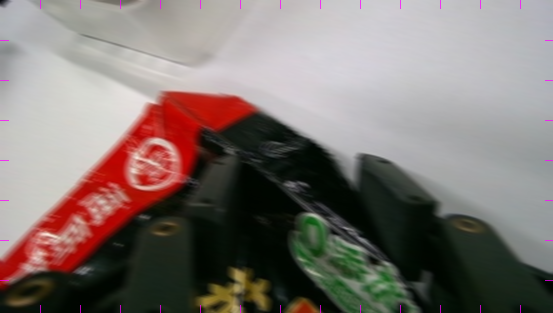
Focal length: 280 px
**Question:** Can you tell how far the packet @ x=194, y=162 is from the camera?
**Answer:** 105 mm

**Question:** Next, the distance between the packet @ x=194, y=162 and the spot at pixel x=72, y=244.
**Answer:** 66 mm

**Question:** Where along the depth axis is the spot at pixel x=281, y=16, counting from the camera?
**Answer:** 183 mm

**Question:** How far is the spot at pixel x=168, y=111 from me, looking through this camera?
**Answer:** 129 mm

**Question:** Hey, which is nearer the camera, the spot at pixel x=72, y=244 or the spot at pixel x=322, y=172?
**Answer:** The spot at pixel x=322, y=172

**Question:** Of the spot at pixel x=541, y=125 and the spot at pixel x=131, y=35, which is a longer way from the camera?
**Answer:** The spot at pixel x=131, y=35

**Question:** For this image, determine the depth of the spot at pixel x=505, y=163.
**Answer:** 99 mm

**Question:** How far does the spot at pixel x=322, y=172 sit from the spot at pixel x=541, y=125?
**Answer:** 84 mm

